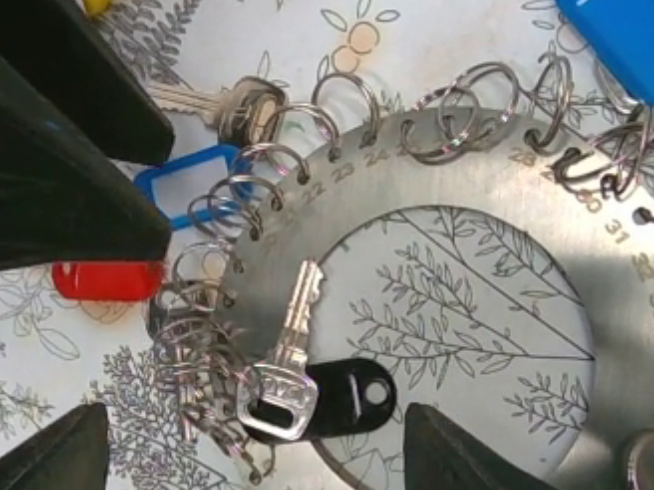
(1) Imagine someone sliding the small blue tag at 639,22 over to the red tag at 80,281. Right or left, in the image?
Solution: left
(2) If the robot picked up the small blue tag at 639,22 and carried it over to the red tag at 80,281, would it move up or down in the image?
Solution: down
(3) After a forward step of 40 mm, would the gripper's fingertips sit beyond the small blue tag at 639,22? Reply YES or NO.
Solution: NO.
